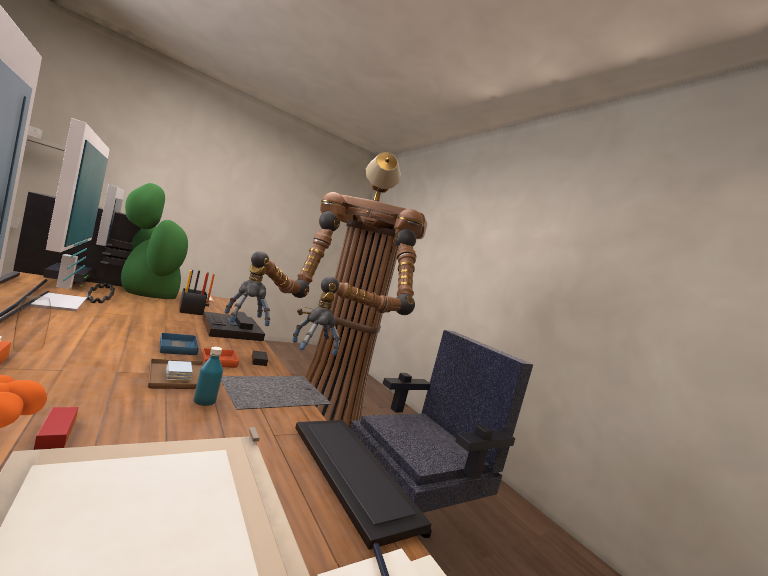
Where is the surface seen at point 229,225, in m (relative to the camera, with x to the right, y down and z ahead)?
(-1.828, -0.739, 4.092)

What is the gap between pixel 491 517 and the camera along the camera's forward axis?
213.1 centimetres

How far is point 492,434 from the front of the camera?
1366mm

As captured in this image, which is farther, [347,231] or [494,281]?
[494,281]

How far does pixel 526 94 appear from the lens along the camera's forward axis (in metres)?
2.60

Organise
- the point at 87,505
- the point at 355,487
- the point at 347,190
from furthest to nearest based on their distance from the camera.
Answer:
1. the point at 347,190
2. the point at 355,487
3. the point at 87,505

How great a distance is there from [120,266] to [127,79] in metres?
2.29

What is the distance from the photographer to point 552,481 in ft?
7.55

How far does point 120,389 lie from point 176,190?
3335 mm

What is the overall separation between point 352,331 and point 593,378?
5.142 feet

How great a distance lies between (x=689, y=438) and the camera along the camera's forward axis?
179.0cm

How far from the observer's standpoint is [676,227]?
78.44 inches

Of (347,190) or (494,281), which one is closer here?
(494,281)

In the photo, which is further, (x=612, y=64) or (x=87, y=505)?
(x=612, y=64)

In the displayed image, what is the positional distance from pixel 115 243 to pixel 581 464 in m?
3.31

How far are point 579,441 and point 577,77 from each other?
2.37 metres

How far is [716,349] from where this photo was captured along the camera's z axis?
1766mm

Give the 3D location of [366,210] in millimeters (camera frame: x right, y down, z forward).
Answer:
(-104, -459, 2046)

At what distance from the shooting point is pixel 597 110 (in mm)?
2495

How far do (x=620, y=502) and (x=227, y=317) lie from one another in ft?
8.27

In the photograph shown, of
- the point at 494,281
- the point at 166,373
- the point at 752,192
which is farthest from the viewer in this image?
the point at 494,281

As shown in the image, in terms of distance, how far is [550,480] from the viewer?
7.592 feet

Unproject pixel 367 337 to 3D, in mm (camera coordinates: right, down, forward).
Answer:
(-104, 313, 2187)
